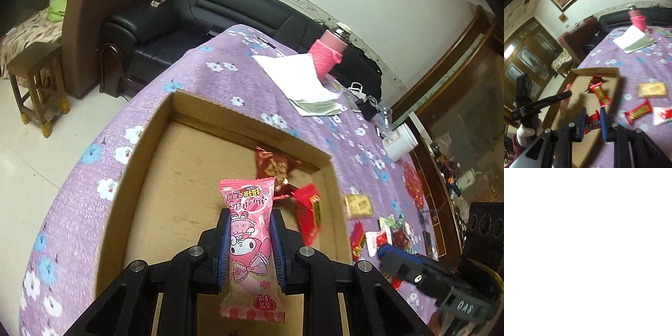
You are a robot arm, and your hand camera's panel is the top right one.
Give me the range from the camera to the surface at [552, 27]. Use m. That's 2.160 m.
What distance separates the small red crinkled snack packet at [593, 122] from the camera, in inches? 4.1 in.
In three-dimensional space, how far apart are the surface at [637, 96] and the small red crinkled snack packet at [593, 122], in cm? About 12.8 cm.
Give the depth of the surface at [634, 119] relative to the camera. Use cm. Its depth is about 13.8 cm.
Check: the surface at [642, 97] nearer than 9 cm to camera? Nope.
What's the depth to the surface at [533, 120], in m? Its depth is about 0.143 m.
